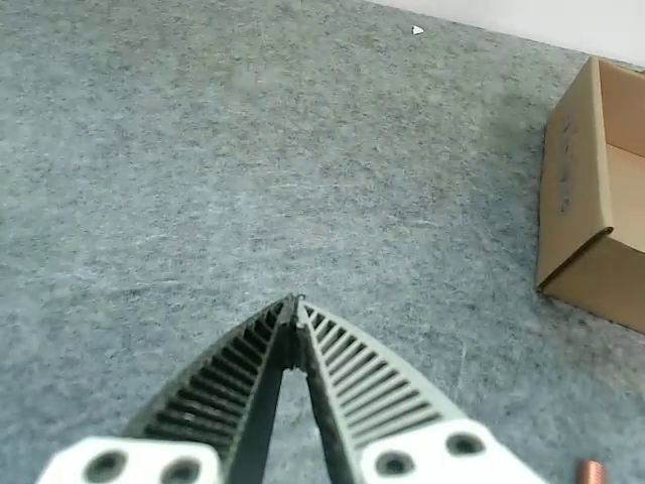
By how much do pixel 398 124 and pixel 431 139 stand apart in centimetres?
2.3

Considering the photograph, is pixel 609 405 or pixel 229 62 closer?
pixel 609 405

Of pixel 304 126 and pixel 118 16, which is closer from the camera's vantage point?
pixel 304 126

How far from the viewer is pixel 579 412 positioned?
191 millimetres

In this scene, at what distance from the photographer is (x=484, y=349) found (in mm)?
201

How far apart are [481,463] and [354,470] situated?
0.020 metres

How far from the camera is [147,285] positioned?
19.1 cm

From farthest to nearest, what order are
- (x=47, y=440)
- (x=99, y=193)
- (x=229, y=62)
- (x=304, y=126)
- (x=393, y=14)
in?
(x=393, y=14) → (x=229, y=62) → (x=304, y=126) → (x=99, y=193) → (x=47, y=440)

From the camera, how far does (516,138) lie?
0.991 ft

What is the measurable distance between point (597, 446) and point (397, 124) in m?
0.199

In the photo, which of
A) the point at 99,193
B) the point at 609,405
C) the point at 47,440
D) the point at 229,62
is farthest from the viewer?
the point at 229,62

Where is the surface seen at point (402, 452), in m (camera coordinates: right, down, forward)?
(0.013, 0.035, 0.075)

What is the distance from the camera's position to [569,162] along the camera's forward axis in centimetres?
24.6

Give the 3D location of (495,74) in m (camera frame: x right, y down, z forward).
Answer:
(0.130, -0.127, 0.346)

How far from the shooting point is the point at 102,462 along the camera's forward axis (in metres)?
0.073

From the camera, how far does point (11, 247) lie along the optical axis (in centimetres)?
19.2

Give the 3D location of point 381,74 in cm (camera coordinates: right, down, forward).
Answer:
(4.1, -11.8, 32.1)

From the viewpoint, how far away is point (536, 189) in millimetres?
275

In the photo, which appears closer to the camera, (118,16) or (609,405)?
(609,405)

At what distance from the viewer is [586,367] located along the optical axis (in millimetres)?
204

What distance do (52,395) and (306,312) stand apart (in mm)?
103

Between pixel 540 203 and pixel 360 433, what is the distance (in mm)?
226
